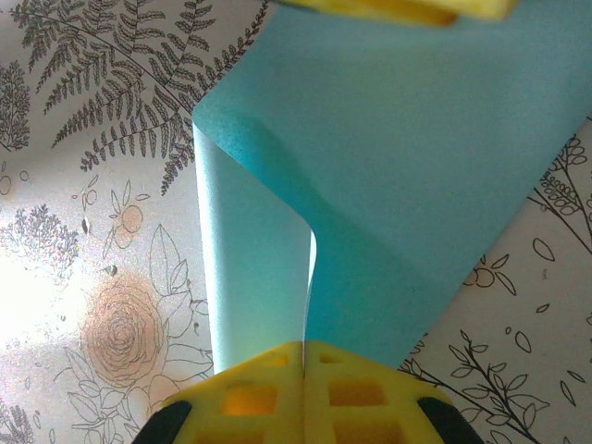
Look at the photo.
> Roughly how far is the spot at (225, 268) from the spot at (538, 375) in the actual scene?
92 mm
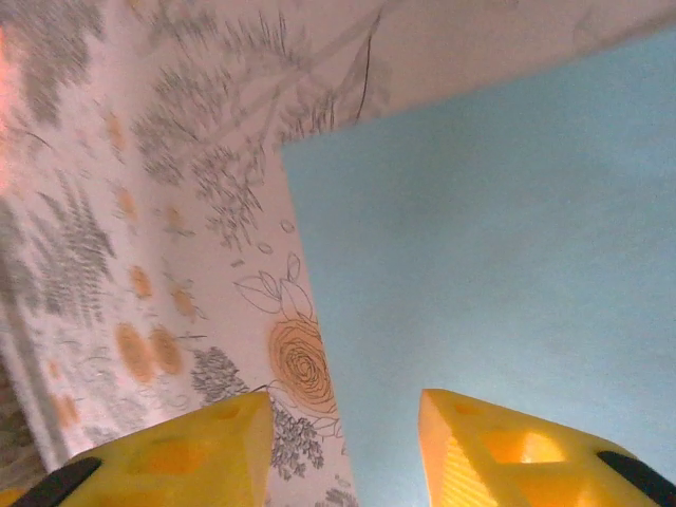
> Roughly how far is the spot at (127, 445) from the spot at (324, 334) in the actual scene?
85 mm
